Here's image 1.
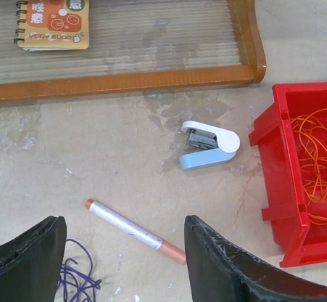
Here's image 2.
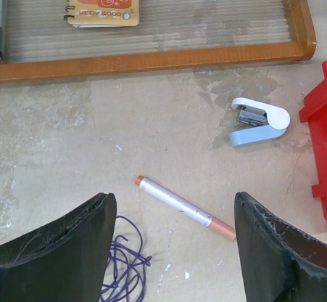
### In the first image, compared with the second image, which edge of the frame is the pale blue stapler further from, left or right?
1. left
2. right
2

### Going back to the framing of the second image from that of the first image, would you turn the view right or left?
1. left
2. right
1

